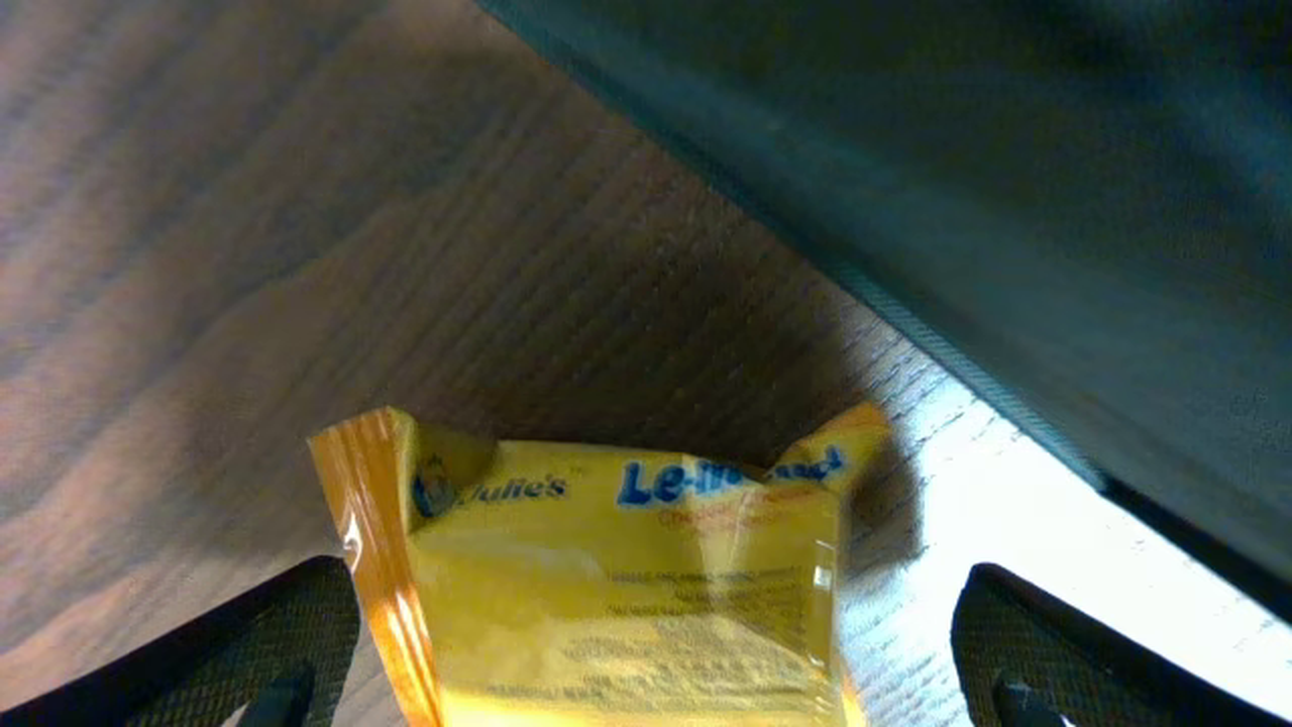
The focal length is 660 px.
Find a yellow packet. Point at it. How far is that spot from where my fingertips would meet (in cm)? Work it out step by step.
Where the fingertips would meet: at (644, 596), depth ≈ 9.5 cm
Yellow packet: at (594, 582), depth ≈ 8.2 cm
Ahead = object depth − fingertip depth = 8.2 − 9.5 = -1.3 cm
Right of the fingertips ≈ -0.6 cm
Down from the fingertips ≈ -0.6 cm
Total distance = √(ahead² + right² + down²) = √((-1.3)² + (-0.6)² + (-0.6)²) = 1.6 cm
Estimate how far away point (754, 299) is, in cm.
9.9
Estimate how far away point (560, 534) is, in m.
0.084
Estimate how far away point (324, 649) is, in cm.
8.9
